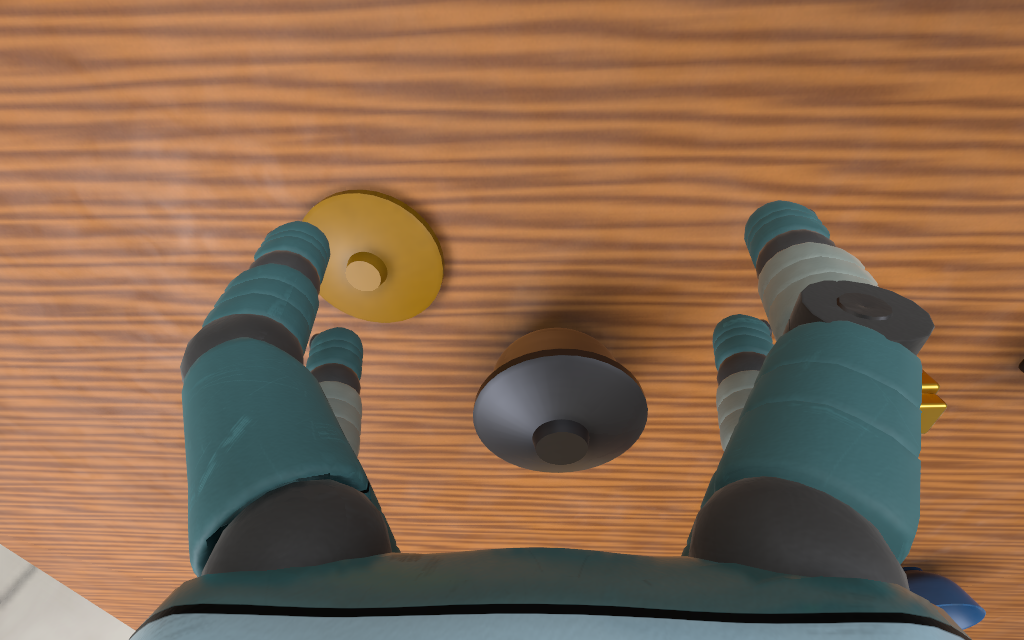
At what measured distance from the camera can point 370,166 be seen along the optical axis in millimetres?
245

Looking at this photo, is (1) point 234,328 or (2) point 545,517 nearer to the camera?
(1) point 234,328

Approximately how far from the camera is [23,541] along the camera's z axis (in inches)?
20.97

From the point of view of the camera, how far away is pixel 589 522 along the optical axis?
470 mm

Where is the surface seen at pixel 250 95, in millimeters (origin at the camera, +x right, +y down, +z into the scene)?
(-142, -122, 225)

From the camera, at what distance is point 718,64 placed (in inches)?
8.30

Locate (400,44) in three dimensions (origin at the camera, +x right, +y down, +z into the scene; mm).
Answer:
(-56, -139, 209)

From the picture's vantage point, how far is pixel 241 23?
0.676 ft

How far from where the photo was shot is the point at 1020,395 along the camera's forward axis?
0.34 metres

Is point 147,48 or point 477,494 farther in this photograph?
point 477,494

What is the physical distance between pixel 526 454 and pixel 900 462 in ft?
0.81

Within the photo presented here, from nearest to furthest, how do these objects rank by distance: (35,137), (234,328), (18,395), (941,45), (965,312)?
1. (234,328)
2. (941,45)
3. (35,137)
4. (965,312)
5. (18,395)

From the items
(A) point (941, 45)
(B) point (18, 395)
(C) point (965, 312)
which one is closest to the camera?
(A) point (941, 45)

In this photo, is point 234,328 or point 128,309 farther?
point 128,309

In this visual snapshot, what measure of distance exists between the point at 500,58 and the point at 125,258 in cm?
28.6

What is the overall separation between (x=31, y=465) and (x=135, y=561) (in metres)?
0.21

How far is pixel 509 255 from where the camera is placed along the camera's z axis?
0.28 meters

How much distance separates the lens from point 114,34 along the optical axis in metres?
0.21

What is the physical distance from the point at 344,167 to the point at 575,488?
14.36 inches

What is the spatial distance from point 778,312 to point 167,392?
0.46 metres

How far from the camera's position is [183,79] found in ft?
0.72

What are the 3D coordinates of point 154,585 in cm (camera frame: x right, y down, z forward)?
(-52.0, 38.6, 60.2)

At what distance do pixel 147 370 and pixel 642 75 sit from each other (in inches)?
17.00
